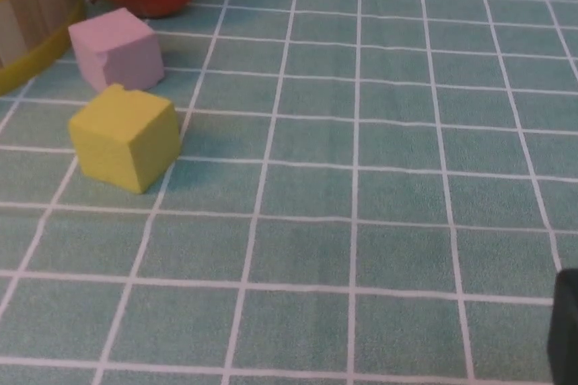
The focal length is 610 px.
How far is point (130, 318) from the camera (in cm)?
25.7
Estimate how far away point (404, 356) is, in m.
0.250
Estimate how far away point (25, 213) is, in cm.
29.5
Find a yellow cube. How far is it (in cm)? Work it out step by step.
Position in the image: (122, 130)
Opposite edges: (71, 118), (178, 155)
Apparent size = √((178 − 71)² + (155 − 118)²) = 113 px
Actual size ≈ 5.4 cm
Depth = focal length × actual size ÷ apparent size = 610 × 5.4 ÷ 113 = 29.2 cm
